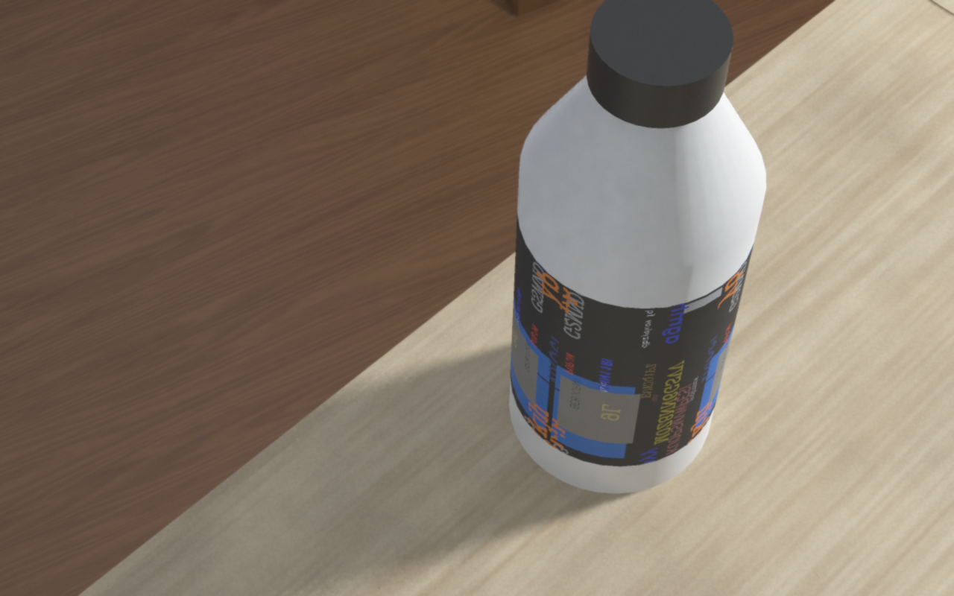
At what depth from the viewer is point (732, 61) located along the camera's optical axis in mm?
2241

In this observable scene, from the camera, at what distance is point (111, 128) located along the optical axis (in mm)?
2162

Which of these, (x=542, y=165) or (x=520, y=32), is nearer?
(x=542, y=165)

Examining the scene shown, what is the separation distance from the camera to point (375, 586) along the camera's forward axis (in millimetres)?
426

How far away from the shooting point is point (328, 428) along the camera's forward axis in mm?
454

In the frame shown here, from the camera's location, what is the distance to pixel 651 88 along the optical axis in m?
0.331

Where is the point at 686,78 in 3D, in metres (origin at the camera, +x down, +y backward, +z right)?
(-0.045, -0.332, 0.043)

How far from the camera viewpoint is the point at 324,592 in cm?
42.5

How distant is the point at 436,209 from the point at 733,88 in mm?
1561

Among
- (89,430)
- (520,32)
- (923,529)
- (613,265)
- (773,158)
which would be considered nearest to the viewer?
(613,265)

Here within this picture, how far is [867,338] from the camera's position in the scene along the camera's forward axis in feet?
1.551

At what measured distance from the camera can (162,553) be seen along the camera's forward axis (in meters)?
0.431

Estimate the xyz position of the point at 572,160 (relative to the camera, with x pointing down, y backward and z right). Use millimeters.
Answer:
(-30, -357, 21)

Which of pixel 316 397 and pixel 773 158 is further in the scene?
pixel 316 397

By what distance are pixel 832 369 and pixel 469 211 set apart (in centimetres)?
162.5

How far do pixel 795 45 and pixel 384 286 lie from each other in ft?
4.886

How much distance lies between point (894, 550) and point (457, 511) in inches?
4.62

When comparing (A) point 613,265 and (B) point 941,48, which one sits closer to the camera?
(A) point 613,265

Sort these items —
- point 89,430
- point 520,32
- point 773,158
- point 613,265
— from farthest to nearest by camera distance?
point 520,32 → point 89,430 → point 773,158 → point 613,265

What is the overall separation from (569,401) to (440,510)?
53 mm

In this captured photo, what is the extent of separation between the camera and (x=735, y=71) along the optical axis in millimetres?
2229

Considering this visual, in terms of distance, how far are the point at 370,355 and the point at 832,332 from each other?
1498mm

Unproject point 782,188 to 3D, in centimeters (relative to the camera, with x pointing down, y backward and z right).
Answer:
(-3.4, -50.6, 9.6)
